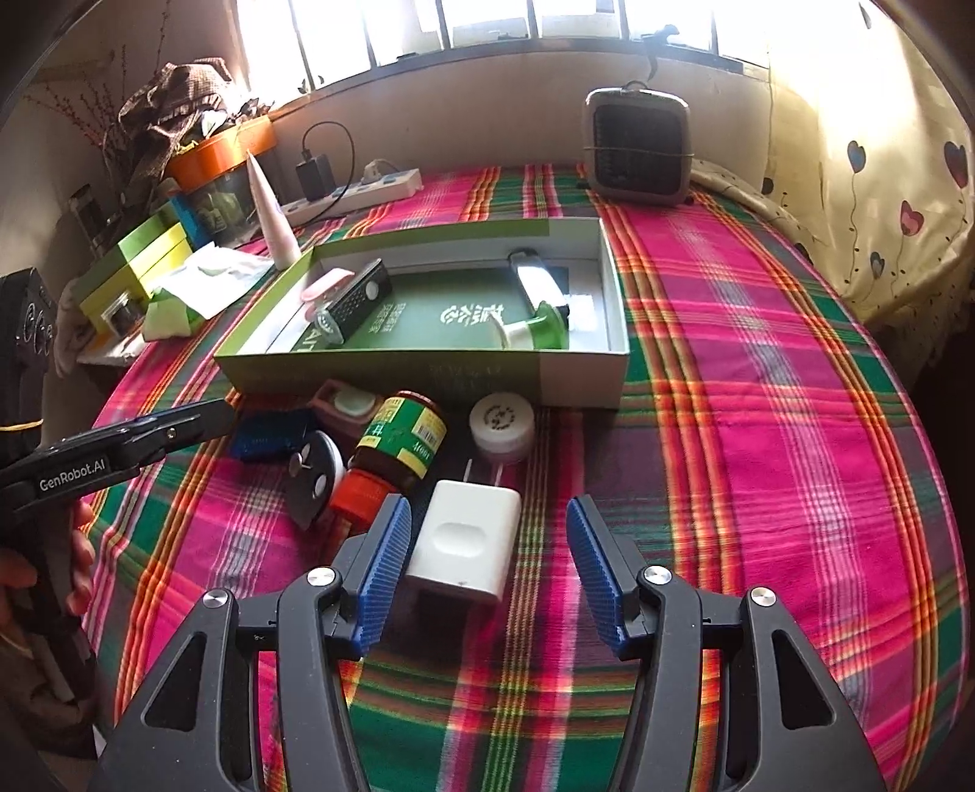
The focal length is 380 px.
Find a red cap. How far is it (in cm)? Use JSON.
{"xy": [359, 496], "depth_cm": 13.1}
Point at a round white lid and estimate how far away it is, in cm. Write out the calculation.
Position in the image: (502, 423)
Opposite edges: (502, 392), (502, 463)
Apparent span = 463 − 392 = 71 px
Physical span ≈ 3.1 cm
Distance = focal length × physical span ÷ apparent span = 380 × 3.1 ÷ 71 = 16.6 cm
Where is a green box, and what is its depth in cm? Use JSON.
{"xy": [426, 371], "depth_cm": 17.1}
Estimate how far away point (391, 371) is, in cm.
17.5
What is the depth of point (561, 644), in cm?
11.0
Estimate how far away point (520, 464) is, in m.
0.161
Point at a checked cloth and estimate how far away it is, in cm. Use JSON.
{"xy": [761, 426], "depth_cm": 15.0}
